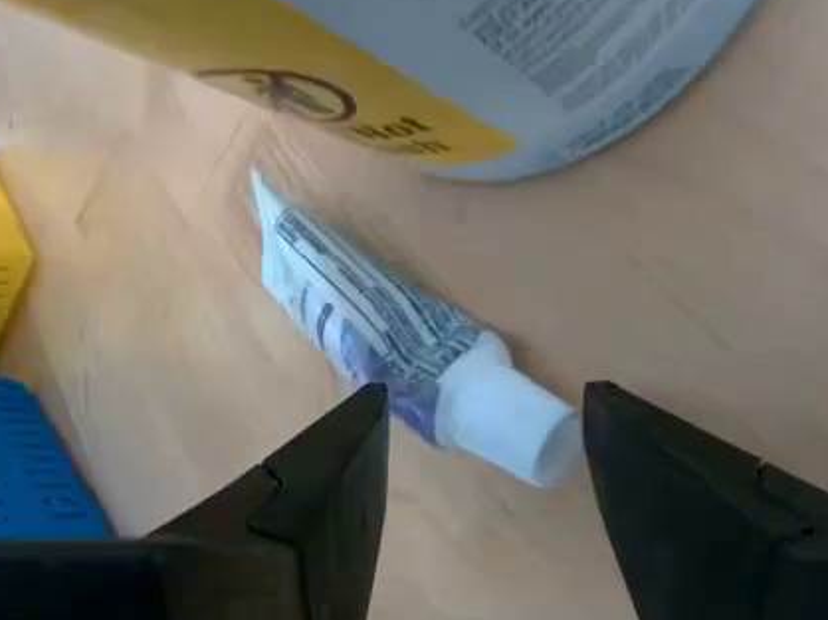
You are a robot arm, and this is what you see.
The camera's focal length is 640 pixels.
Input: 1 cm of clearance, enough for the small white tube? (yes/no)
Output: No.
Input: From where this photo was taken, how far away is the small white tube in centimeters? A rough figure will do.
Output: 14 cm.
